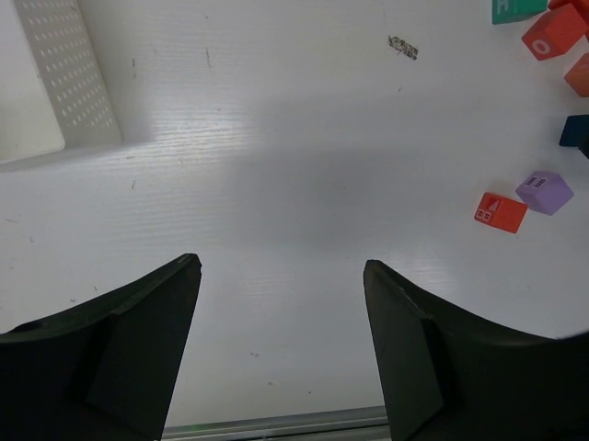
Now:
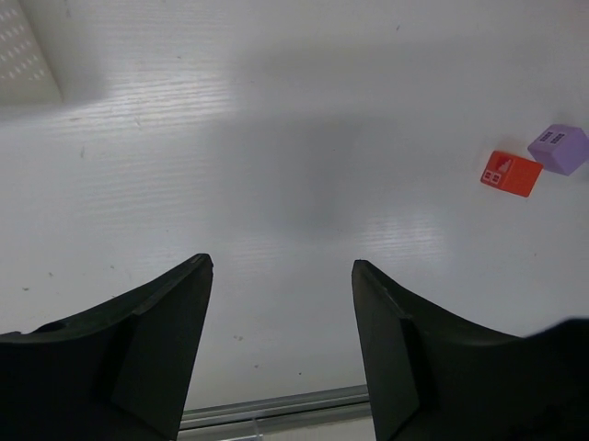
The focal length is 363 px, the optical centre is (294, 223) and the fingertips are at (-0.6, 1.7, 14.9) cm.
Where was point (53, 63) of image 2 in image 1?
[119, 114]
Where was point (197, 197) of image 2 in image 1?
[222, 225]
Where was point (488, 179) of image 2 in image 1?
[480, 217]
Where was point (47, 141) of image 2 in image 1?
[106, 175]
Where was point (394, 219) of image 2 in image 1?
[397, 250]
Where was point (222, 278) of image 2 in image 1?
[240, 299]
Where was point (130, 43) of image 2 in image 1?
[180, 99]
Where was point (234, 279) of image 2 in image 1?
[250, 300]
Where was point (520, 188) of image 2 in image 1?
[509, 226]
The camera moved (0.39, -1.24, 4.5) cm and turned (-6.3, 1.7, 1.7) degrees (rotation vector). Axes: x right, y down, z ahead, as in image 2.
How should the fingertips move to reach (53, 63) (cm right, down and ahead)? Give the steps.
Same point in image 1: (119, 114)
Lens distortion: small
Without the rotation = (119, 114) rotated by (6.3, -1.7, -1.7) degrees = (94, 73)
Shift in x = 94 - 53 = 41 px
Pixels from centre = 94 - 294 = -200 px
Depth = (focal length * move right - pixels from centre * move ahead) / shift = (363 * 0.39 - (-200) * 4.5) / 41 = (141.57 - (-900)) / 41 = 1041.57 / 41 = 25.4 cm
Right of the camera: about -17.1 cm
Down from the camera: about -11.4 cm
From the fingertips = (right, down, depth) - fingertips = (-17.1, -11.4, 25.4) - (-0.6, 1.7, 14.9) = (-16.5, -13.1, 10.5) cm
Between the fingers? no
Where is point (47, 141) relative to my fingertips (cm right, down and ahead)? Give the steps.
Same point in image 1: (106, 175)
Lens distortion: small
Without the rotation = (106, 175) rotated by (6.3, -1.7, -1.7) degrees = (86, 139)
Shift in x = 86 - 47 = 39 px
Pixels from centre = 86 - 294 = -208 px
Depth = (focal length * move right - pixels from centre * move ahead) / shift = (363 * 0.39 - (-208) * 4.5) / 39 = (141.57 - (-936)) / 39 = 1077.57 / 39 = 27.6 cm
Right of the camera: about -19.0 cm
Down from the camera: about -6.4 cm
From the fingertips = (right, down, depth) - fingertips = (-19.0, -6.4, 27.6) - (-0.6, 1.7, 14.9) = (-18.4, -8.1, 12.7) cm
Between the fingers? no
